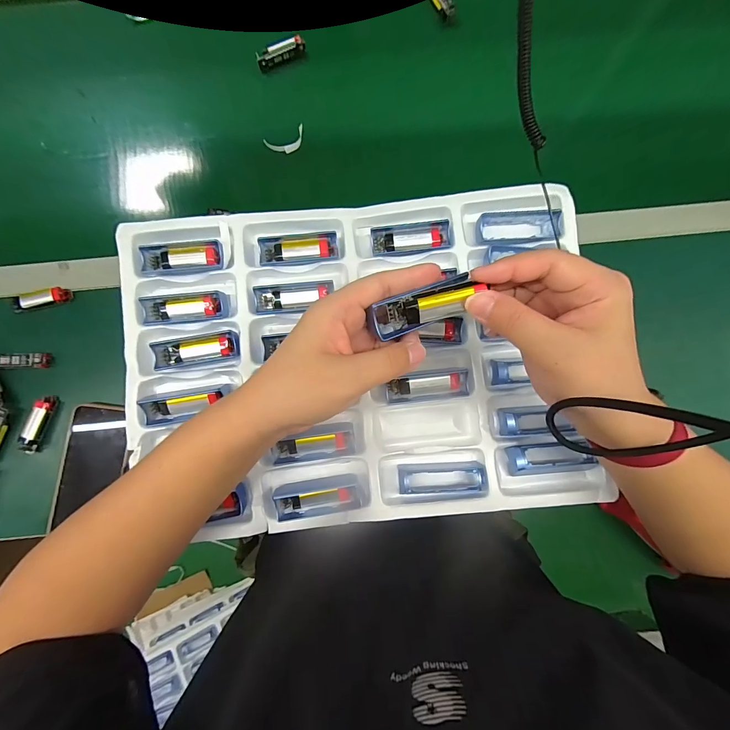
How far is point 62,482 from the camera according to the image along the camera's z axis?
41.5 centimetres

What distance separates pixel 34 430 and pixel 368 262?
0.44 meters

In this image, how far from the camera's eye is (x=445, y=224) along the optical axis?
0.35 metres

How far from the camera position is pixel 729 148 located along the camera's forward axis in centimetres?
102.2

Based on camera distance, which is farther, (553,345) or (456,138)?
(456,138)

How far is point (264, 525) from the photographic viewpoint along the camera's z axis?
12.69 inches

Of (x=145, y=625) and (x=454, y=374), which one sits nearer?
(x=454, y=374)

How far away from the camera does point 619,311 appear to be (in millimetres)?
212

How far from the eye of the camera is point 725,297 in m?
0.45

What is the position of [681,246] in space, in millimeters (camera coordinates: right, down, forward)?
(419, -158, 464)

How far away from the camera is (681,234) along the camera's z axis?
1.533 ft

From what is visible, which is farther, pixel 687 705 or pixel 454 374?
pixel 454 374

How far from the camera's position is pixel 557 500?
328 mm

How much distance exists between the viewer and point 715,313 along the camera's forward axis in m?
0.45

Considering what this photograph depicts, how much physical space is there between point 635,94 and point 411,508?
42.82 inches

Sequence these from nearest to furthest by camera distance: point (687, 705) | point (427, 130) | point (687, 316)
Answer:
point (687, 705)
point (687, 316)
point (427, 130)

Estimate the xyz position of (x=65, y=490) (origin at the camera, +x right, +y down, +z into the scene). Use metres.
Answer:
(-0.355, 0.149, 0.416)

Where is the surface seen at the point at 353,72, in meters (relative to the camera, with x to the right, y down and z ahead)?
(-0.018, -0.451, 0.539)

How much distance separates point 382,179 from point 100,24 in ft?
2.94

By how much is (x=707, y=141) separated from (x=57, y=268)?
1.65m

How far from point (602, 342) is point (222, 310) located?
1.041ft

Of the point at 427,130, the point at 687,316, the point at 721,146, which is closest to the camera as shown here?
the point at 687,316
